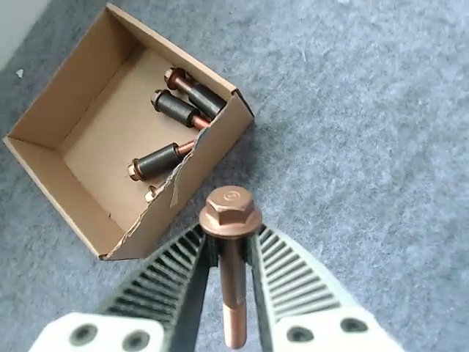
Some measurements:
Which is farther from the spot the photo was taken from, the cardboard box at column 93, row 120 or the copper bolt at column 230, row 216?
Answer:
the cardboard box
Not the length, the width: how wide is the cardboard box at column 93, row 120? Measure in cm.
Answer:
15.7 cm
